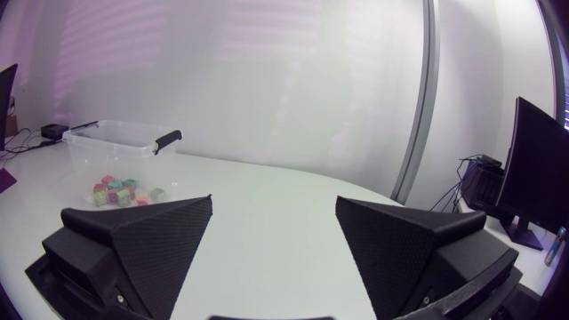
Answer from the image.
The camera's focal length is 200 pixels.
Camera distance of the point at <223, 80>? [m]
0.733 metres

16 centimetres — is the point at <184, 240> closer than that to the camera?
yep

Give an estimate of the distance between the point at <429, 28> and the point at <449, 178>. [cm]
92.5 centimetres

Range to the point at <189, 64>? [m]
0.705 metres

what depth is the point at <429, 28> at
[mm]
472 millimetres

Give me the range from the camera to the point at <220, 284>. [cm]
26.0 centimetres

